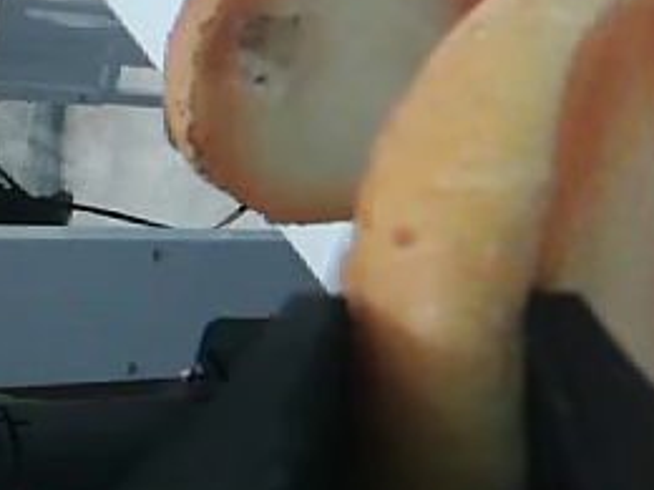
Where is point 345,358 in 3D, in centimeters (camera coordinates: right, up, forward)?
(0.2, -1.0, 11.2)

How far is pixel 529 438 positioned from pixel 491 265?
0.015 metres

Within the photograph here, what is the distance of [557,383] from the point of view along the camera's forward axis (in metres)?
0.098

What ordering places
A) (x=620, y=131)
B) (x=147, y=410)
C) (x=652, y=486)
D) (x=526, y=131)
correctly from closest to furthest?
(x=652, y=486) < (x=526, y=131) < (x=620, y=131) < (x=147, y=410)

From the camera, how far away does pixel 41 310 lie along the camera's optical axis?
1.037 m

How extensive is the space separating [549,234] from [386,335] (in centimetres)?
1.7

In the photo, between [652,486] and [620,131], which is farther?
[620,131]

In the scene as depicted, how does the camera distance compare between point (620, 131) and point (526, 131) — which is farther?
point (620, 131)

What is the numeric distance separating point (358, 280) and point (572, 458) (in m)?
0.033

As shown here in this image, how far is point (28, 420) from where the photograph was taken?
18.40 inches

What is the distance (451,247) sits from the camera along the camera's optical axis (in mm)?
108

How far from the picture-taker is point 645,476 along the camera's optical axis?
8.4cm

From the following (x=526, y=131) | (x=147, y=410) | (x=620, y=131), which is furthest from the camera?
(x=147, y=410)

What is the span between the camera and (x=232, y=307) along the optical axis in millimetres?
1110

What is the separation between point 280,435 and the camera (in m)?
0.091

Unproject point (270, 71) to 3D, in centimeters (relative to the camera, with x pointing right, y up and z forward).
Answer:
(-1.5, 4.5, 32.1)

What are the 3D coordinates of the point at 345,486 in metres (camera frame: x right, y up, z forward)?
(0.002, -0.021, 0.111)

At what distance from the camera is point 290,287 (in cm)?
112.2

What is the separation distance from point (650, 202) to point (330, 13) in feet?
0.613

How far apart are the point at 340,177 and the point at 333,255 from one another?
0.118 meters

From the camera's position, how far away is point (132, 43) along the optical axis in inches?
53.40
